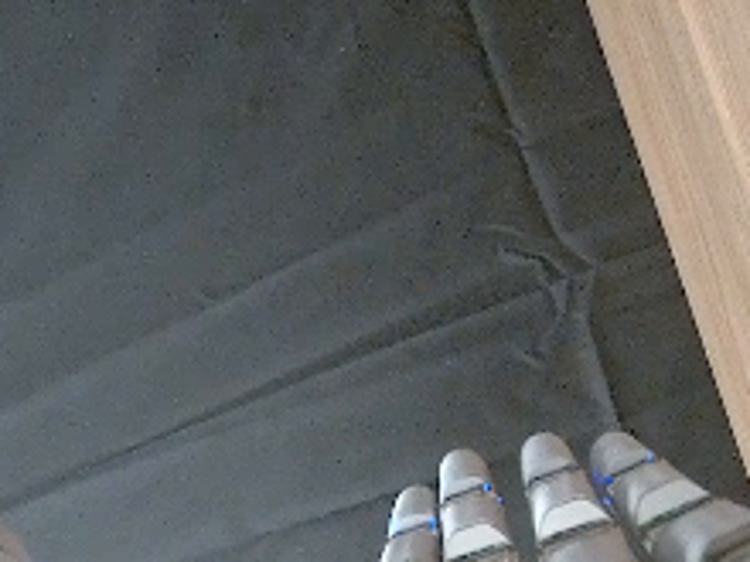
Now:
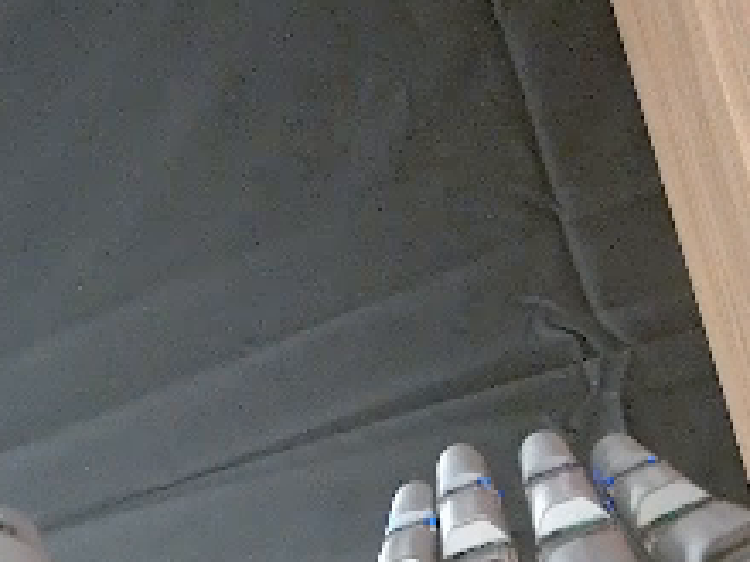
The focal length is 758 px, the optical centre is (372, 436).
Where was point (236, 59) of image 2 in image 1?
[175, 3]
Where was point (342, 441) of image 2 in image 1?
[311, 386]
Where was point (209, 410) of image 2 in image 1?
[173, 367]
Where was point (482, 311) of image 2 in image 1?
[444, 244]
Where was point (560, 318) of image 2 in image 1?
[523, 244]
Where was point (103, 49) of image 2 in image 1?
[36, 2]
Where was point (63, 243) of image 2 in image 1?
[9, 208]
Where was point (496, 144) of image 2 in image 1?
[447, 72]
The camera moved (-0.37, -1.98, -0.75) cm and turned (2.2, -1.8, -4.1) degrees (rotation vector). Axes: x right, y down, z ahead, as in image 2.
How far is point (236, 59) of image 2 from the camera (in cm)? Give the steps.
In image 1: (175, 3)
Lens distortion: small, but non-square pixels can throw off triangulation
Estimated depth ≈ 72.9 cm
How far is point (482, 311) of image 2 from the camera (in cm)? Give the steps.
In image 1: (444, 244)
Lens distortion: small, but non-square pixels can throw off triangulation
Estimated depth ≈ 61.8 cm
